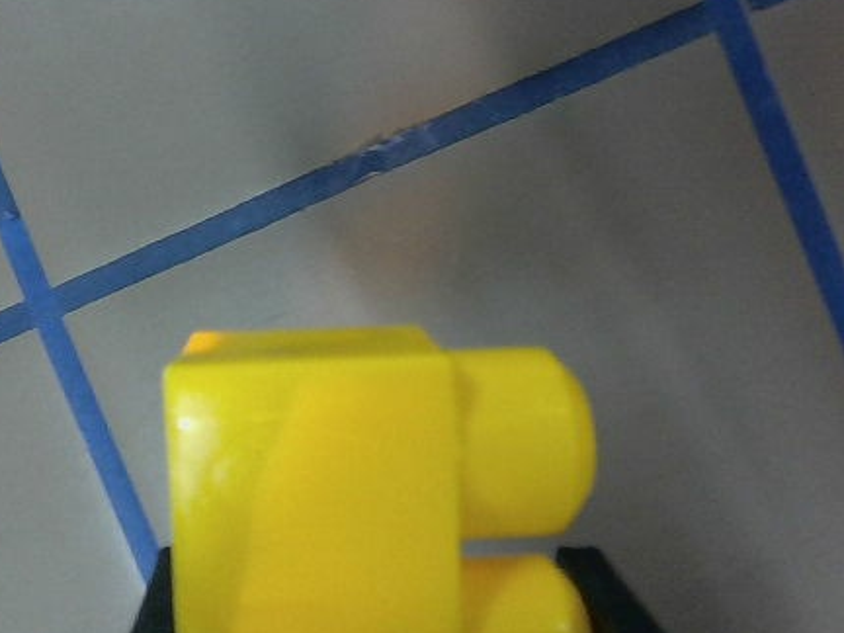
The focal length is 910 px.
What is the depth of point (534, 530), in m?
0.126
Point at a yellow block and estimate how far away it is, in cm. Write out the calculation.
Position in the image: (315, 526)
Edge pixels: (172, 524), (569, 524)
Size in pixels = 569 - 172 = 397 px
Physical size ≈ 5.5 cm
Distance = focal length × physical size / size in pixels = 910 × 5.5 / 397 = 12.6 cm
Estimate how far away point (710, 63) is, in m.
0.280
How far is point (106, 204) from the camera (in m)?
0.305
